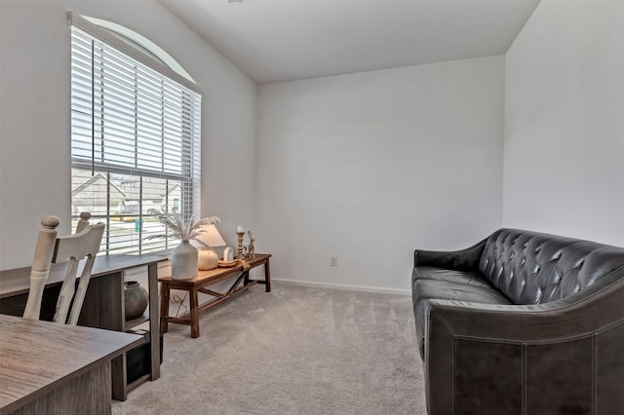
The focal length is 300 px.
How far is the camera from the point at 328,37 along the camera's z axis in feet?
9.62

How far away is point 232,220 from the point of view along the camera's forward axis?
11.7ft

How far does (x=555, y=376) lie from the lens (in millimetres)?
1098

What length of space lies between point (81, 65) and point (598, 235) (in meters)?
3.20

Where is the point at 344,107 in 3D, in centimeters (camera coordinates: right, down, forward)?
(41, -126, 377)

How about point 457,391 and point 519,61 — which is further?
point 519,61

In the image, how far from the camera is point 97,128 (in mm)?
2010

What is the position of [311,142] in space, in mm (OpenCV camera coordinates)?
(-6, -847, 3914)

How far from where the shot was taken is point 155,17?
240 centimetres

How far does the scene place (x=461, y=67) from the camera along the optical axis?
3.38 m

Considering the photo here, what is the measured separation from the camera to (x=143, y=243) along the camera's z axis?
2.41m

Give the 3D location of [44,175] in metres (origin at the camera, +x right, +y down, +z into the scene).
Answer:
(-1.50, -0.18, 1.68)

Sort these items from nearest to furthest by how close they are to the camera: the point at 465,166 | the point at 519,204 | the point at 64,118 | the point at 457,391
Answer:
the point at 457,391, the point at 64,118, the point at 519,204, the point at 465,166

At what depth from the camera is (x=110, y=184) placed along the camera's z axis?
2.13 m

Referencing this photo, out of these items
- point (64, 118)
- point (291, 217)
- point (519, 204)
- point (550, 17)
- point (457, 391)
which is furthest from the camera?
point (291, 217)

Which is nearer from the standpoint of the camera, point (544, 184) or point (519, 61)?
point (544, 184)

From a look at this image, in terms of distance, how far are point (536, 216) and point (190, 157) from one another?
3.09 m

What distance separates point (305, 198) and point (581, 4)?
2.94m

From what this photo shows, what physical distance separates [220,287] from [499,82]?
12.5ft

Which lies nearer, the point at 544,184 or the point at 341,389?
the point at 341,389

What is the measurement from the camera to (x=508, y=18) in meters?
2.62

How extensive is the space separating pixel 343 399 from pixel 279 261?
2525 mm

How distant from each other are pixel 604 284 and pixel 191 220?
7.98 feet
